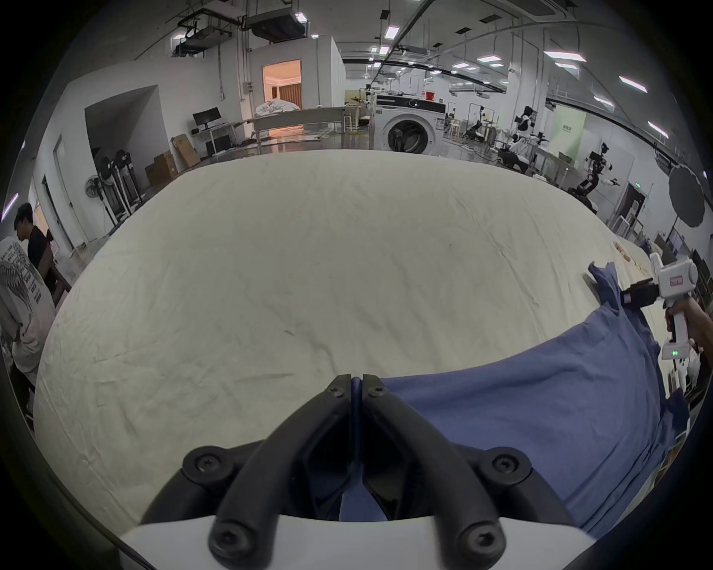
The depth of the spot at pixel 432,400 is 110 mm.
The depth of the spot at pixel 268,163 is 562 mm.
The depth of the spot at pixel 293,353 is 165 mm.
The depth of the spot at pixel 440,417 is 104 mm.
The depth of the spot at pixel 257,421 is 126 mm.
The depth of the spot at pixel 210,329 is 175 mm.
